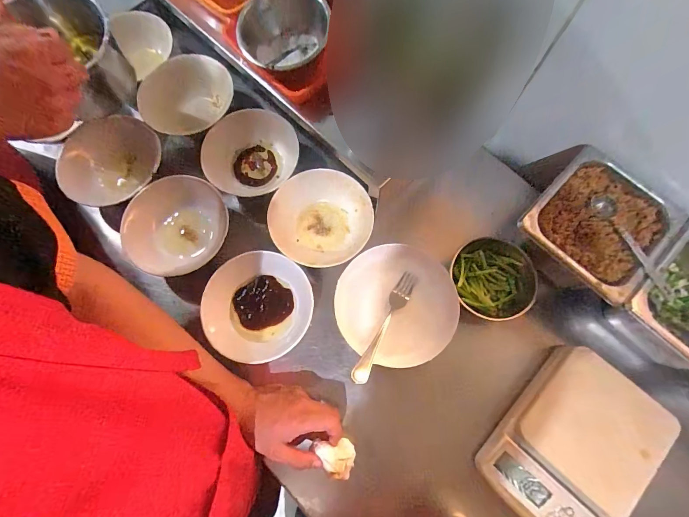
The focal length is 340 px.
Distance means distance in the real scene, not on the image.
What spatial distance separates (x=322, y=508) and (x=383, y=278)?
34.1cm

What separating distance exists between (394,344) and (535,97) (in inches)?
16.98

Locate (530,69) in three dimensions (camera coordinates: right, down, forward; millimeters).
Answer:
(256, -261, 467)

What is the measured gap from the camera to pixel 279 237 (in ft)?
1.718

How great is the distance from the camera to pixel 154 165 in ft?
1.897

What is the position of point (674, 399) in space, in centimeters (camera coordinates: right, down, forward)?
(50.2, 21.5, 51.6)

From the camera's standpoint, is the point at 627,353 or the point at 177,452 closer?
the point at 177,452

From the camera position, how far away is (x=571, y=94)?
0.523 m

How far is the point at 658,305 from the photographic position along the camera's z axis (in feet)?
1.619

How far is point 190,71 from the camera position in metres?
0.605

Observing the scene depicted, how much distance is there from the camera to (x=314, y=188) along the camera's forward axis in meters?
0.536

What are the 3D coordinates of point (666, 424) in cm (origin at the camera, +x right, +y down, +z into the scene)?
(40.7, 21.0, 42.8)

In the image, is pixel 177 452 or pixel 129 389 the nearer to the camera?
pixel 129 389

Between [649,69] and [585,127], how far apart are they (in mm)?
104

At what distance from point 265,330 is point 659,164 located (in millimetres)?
768

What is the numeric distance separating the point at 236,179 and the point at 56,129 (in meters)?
0.252

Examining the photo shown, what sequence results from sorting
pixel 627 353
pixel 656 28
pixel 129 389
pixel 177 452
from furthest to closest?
pixel 627 353, pixel 656 28, pixel 177 452, pixel 129 389

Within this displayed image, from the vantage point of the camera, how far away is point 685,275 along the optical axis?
1.653 ft

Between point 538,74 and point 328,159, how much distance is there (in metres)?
0.361

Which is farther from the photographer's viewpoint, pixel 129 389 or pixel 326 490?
pixel 326 490

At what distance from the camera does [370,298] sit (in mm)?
494

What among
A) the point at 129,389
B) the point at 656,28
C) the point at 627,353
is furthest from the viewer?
the point at 627,353

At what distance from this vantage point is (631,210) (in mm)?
474
